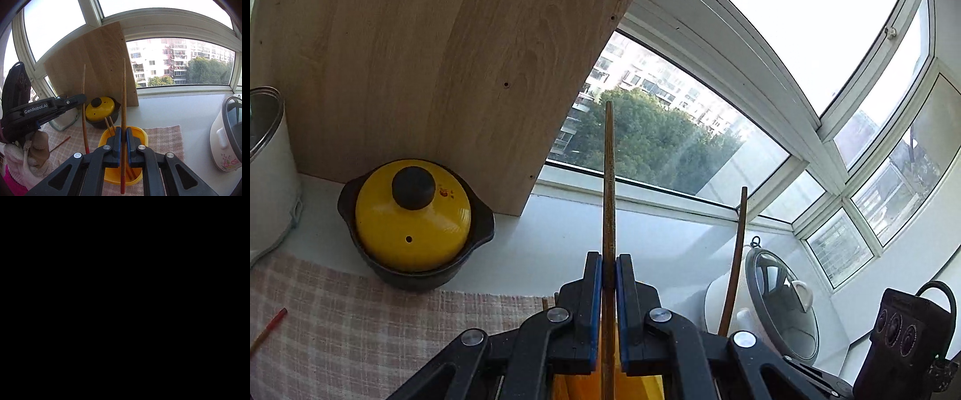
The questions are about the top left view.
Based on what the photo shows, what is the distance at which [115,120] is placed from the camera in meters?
0.42

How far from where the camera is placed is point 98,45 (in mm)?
319

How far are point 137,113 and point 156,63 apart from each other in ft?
0.92

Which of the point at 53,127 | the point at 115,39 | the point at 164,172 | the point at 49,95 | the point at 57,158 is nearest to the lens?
the point at 164,172

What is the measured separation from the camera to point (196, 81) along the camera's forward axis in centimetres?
41.6

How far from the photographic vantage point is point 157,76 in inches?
18.54

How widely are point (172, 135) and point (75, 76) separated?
533mm

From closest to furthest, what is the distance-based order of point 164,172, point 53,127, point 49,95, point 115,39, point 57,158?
point 164,172
point 115,39
point 57,158
point 53,127
point 49,95

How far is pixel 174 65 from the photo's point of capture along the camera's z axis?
0.41 metres

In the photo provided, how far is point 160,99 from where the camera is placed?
46.9cm

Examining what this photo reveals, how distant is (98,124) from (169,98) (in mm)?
387

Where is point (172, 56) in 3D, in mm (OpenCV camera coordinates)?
(260, -246, 373)

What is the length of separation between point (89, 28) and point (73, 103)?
0.37m

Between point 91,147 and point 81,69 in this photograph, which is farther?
point 81,69

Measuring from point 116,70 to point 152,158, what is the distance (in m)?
0.37

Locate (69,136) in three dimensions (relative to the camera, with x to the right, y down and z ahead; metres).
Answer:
(-0.282, 0.173, 0.427)

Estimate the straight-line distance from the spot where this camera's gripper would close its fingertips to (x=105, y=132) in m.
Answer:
0.12

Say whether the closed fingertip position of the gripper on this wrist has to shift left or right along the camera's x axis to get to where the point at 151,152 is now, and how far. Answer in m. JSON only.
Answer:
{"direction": "right", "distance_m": 0.025}

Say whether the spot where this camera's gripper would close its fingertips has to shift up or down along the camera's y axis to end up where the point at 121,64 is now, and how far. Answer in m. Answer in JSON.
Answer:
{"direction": "up", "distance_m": 0.204}

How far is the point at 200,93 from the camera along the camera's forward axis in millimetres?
408

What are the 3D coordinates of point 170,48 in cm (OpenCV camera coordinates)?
(24.0, -27.8, 34.6)

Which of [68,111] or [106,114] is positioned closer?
[106,114]

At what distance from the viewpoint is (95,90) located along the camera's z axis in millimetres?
469

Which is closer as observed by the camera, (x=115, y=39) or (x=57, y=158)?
(x=115, y=39)

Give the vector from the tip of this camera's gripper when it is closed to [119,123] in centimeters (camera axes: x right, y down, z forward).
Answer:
(-1.4, 5.1, 29.5)

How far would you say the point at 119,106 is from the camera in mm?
395

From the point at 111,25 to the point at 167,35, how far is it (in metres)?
0.23
